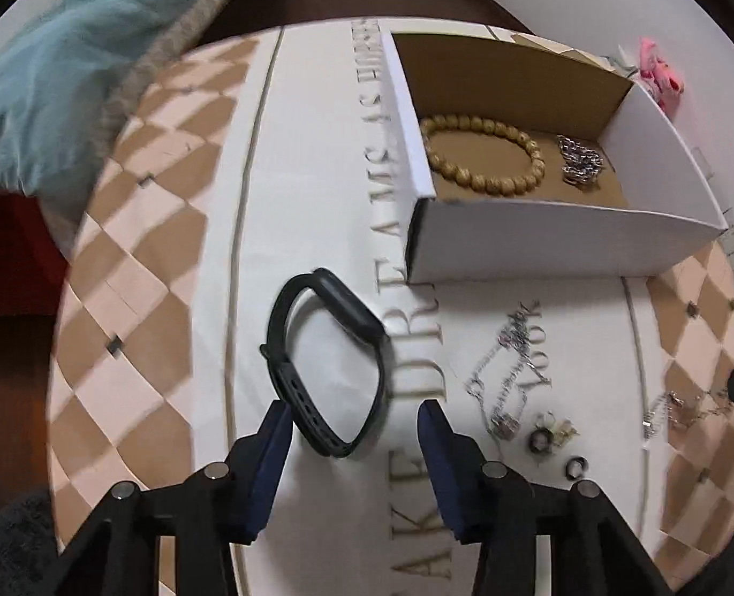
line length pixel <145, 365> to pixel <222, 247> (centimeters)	7.9
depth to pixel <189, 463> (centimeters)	13.1
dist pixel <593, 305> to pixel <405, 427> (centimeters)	12.4
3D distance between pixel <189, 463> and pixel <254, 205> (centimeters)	14.6
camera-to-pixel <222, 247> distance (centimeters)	16.9
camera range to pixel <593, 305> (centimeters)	15.2
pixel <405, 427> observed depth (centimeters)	13.6
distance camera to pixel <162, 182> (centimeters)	19.0
